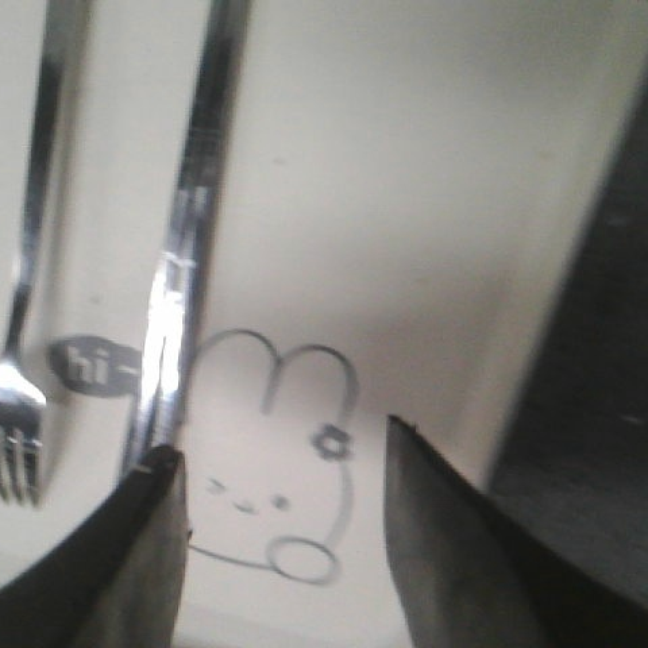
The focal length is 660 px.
**the depth at the plate @ (423, 147)?**
17.1 centimeters

**Which way is the fork @ (3, 405) from the fingertips, left or right, and how far?**
7.8 centimeters to the left

**Is the closest approach of the TCP's axis to the plate @ (423, 147) within 4 centimeters? Reply YES or NO.**
NO

**Project the fingertip-to-fork @ (3, 405) vector onto the approach axis: how long is it?**
6.3 centimeters

